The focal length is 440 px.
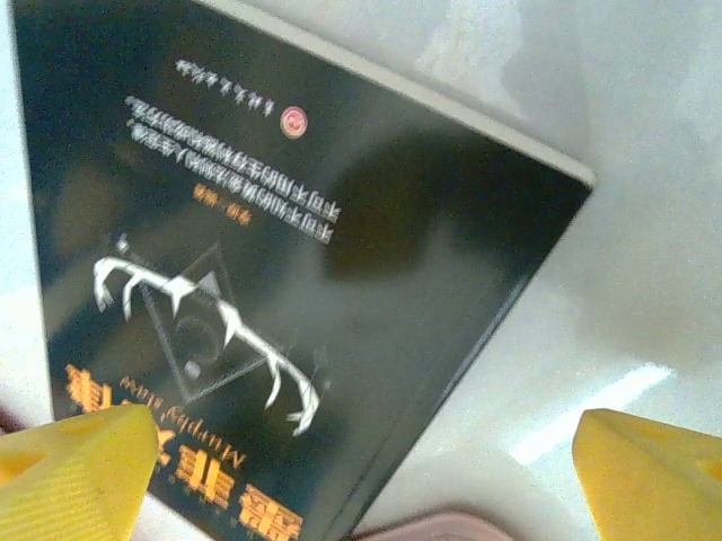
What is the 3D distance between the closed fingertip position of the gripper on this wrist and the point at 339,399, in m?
0.040

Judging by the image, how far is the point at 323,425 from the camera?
0.462 feet

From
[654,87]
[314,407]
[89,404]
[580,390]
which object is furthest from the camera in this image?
[89,404]

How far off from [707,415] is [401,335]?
0.219 ft

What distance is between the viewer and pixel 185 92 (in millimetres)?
109

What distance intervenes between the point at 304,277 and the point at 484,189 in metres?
0.052

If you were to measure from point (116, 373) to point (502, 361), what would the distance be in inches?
6.09

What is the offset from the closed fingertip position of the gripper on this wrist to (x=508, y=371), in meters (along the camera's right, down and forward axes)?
(0.034, -0.010, 0.011)

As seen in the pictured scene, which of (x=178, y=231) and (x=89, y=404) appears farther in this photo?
(x=89, y=404)

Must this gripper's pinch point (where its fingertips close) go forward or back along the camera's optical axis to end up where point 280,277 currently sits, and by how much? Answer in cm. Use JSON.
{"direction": "forward", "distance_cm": 2.8}

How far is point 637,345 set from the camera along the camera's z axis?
0.090 metres

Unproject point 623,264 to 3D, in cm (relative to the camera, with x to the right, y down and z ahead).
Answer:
(5.1, -0.1, 8.5)

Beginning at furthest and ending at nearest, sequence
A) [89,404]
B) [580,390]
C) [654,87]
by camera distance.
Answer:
[89,404] > [580,390] > [654,87]

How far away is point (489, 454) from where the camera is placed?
11.8 cm

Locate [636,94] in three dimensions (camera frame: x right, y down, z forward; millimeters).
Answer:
(46, -29, 73)

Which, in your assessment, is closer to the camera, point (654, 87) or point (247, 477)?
point (654, 87)

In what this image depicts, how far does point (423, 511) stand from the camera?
0.455 ft

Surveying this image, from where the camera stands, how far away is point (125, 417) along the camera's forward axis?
8.5 cm

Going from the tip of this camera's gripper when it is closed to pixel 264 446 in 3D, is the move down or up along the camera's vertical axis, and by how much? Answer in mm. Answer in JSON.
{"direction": "down", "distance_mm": 30}

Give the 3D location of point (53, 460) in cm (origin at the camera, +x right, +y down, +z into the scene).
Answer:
(-4.8, 3.0, 6.8)

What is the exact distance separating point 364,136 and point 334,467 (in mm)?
109

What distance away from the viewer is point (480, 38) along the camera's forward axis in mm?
79

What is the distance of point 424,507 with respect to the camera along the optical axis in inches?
5.42

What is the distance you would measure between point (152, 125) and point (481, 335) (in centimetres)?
10.0

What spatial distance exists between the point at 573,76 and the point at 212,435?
0.540ft

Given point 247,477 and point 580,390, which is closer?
point 580,390

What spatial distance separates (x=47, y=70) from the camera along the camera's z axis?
0.407 ft
